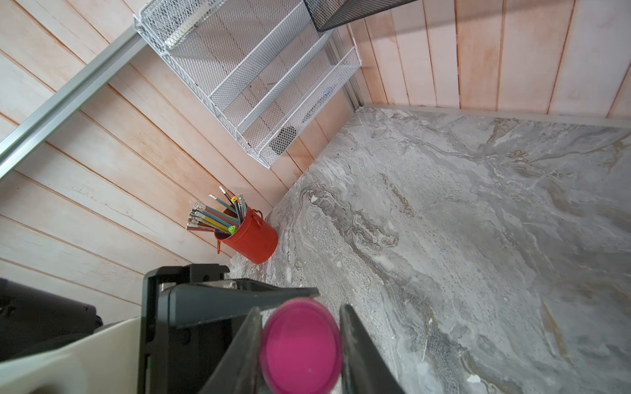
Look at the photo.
camera-to-pixel (164, 237) distance (mm): 554
camera-to-lid at (300, 345) distance (mm): 80
camera-to-pixel (346, 149) distance (mm): 600
camera-to-pixel (454, 325) distance (mm): 279
camera-to-pixel (502, 165) distance (mm): 354
